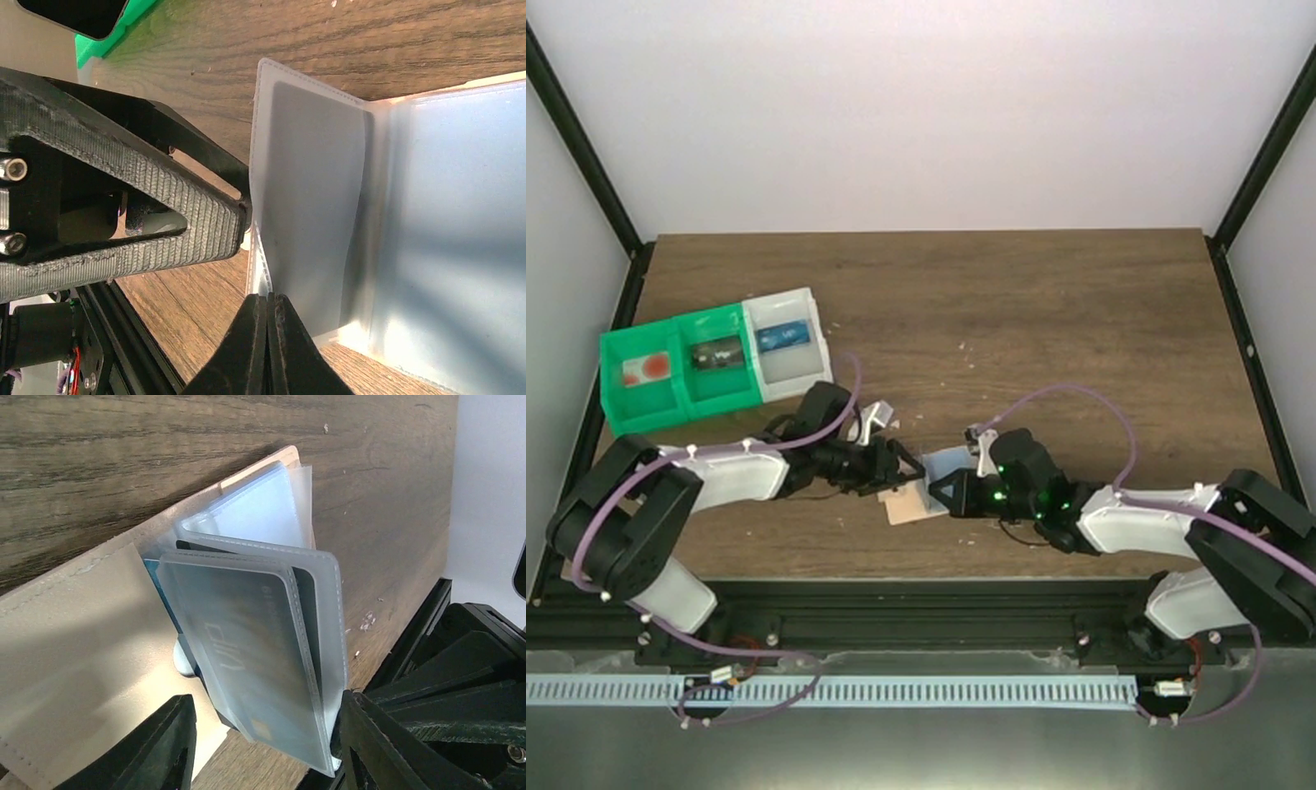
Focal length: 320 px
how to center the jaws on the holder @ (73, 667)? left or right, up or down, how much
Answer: left 5.8 centimetres, up 1.2 centimetres
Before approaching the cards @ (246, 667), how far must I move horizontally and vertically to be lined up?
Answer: left 0.7 centimetres, up 0.4 centimetres
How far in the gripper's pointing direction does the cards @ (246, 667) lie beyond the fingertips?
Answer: about 1.6 centimetres
